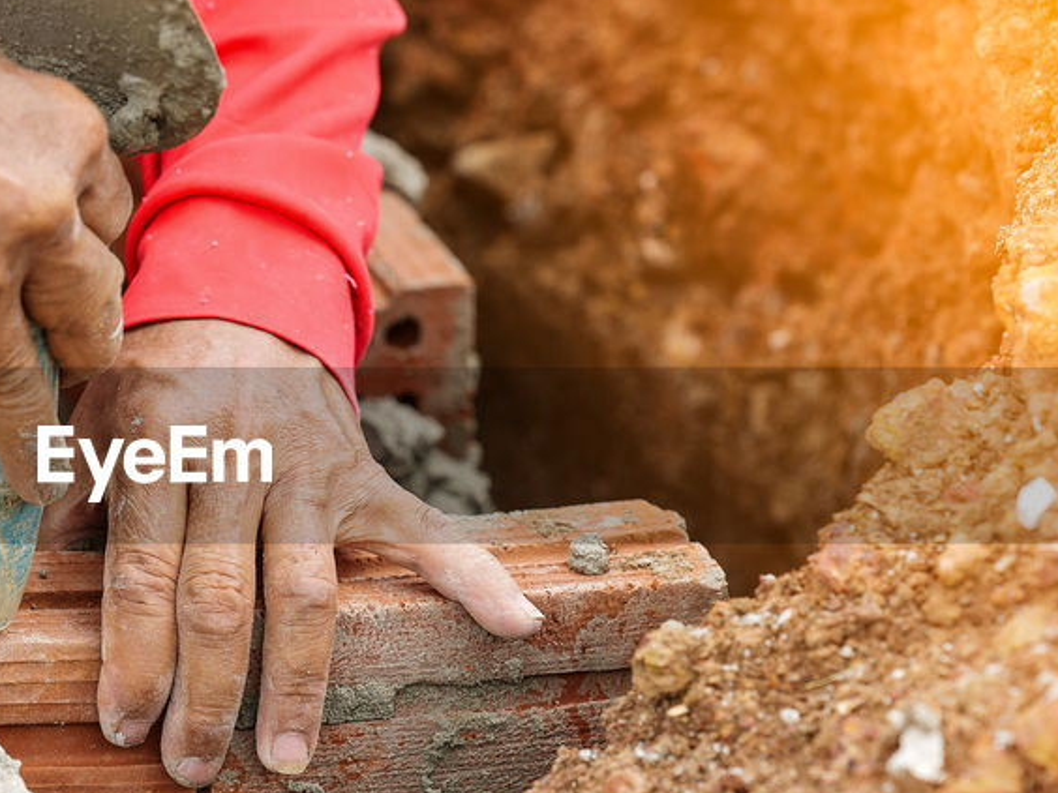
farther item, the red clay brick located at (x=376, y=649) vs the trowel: the red clay brick
